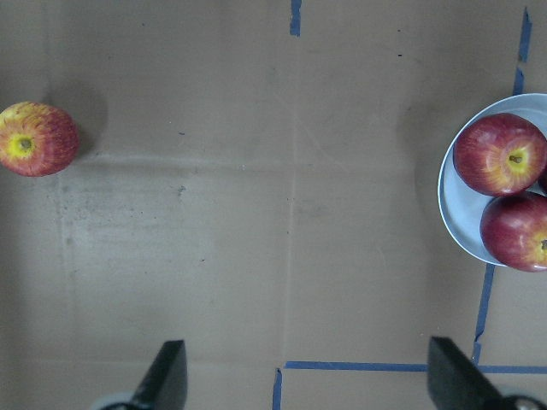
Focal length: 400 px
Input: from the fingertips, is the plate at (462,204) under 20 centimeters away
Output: Nope.
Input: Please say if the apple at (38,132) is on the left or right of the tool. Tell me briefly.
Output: The apple at (38,132) lies to the gripper's left.
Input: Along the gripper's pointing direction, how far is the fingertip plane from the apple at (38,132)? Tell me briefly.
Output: Looking down the gripper's axis, the fingertips are behind the apple at (38,132) by 8 inches.
